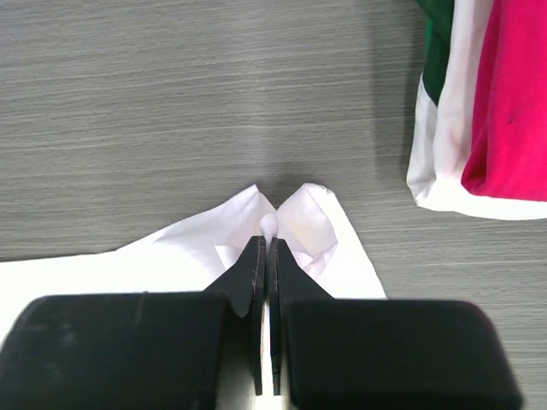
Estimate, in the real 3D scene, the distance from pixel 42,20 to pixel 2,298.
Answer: Approximately 0.257 m.
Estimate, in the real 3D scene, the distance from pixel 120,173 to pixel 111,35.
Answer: Approximately 0.119 m.
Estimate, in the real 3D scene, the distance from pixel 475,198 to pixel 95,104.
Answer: Approximately 0.305 m.
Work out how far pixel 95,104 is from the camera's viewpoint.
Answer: That's 0.291 m.
